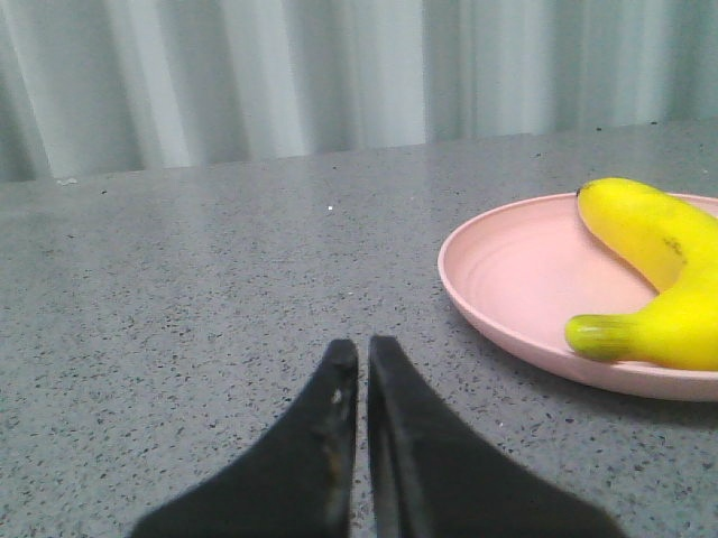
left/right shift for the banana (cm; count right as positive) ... 15.3
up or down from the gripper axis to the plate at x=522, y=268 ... down
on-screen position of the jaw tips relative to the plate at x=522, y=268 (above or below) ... below
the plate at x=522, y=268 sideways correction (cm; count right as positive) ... 10.2
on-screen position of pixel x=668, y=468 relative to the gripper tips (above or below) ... below
